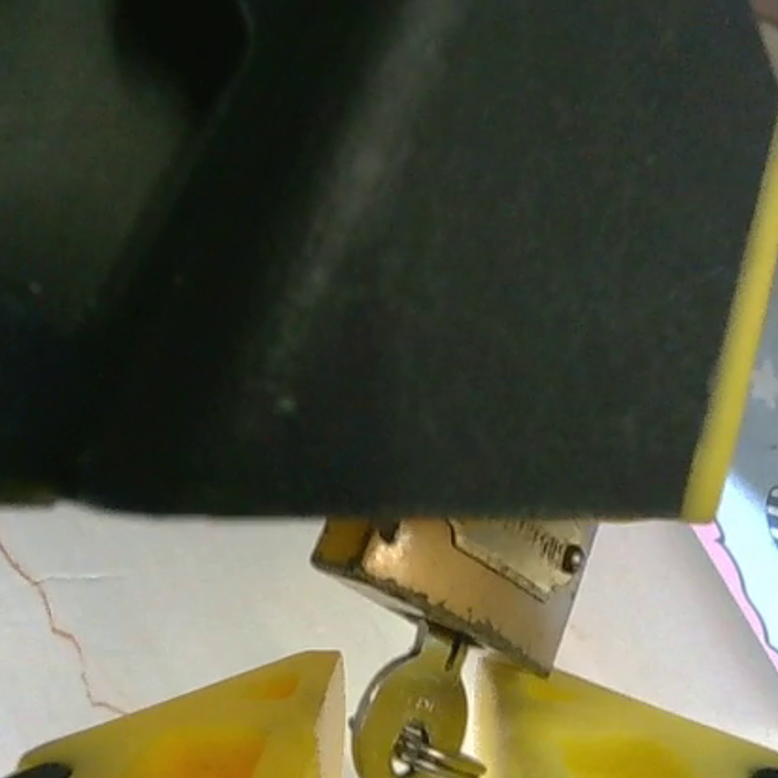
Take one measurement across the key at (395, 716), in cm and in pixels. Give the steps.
Physical size ~ 1.2 cm
Edges: (352, 722), (468, 707)
Size in pixels = sqrt((468 - 352)**2 + (722 - 707)**2) = 117 px
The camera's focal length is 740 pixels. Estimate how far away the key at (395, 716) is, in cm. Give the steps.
Depth = focal length * physical size / size in pixels = 740 * 1.2 / 117 = 7.6 cm
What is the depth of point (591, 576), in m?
0.133
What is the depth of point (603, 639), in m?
0.129
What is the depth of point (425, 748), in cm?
7.4
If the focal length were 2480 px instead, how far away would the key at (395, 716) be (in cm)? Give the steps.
Depth = focal length * physical size / size in pixels = 2480 * 1.2 / 117 = 25.4 cm
